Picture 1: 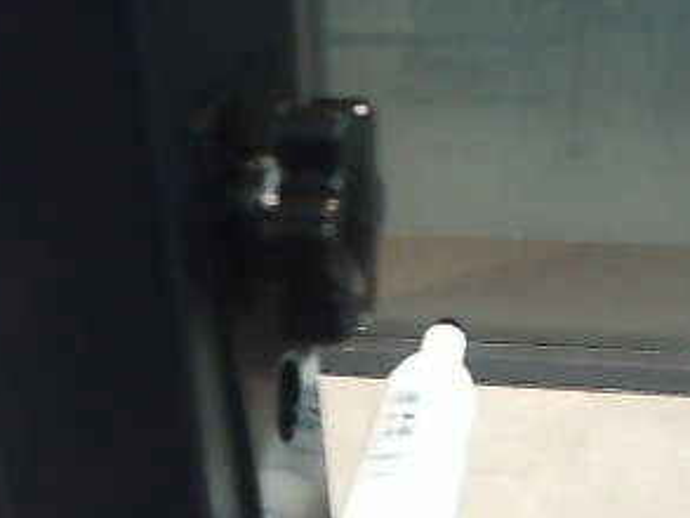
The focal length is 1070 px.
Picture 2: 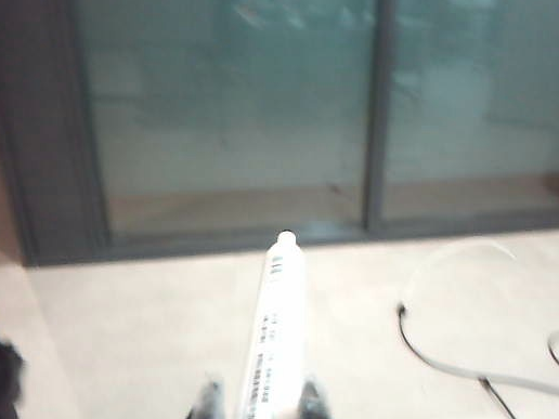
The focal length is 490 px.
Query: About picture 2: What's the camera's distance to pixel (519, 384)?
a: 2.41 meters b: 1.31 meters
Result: b: 1.31 meters
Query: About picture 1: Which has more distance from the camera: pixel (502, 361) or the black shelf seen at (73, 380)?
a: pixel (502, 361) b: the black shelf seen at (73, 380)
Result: a: pixel (502, 361)
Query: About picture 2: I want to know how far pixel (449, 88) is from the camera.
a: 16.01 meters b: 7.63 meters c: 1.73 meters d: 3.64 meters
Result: c: 1.73 meters
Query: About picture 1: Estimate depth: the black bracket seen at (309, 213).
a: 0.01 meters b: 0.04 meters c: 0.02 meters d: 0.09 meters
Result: d: 0.09 meters
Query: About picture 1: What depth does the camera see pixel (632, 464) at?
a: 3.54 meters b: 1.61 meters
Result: b: 1.61 meters
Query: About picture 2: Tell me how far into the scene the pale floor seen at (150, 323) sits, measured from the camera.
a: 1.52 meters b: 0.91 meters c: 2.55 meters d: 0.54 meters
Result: a: 1.52 meters
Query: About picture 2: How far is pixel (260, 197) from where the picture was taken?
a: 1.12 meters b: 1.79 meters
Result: b: 1.79 meters
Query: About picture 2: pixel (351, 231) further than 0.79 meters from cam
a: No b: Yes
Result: b: Yes
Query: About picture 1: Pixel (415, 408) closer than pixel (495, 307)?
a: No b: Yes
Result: b: Yes
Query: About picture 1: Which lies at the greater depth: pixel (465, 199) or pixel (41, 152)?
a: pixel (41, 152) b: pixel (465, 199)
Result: b: pixel (465, 199)
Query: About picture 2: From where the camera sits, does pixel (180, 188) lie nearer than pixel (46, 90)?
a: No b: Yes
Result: a: No
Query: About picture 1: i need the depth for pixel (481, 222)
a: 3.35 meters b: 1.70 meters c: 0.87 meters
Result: b: 1.70 meters
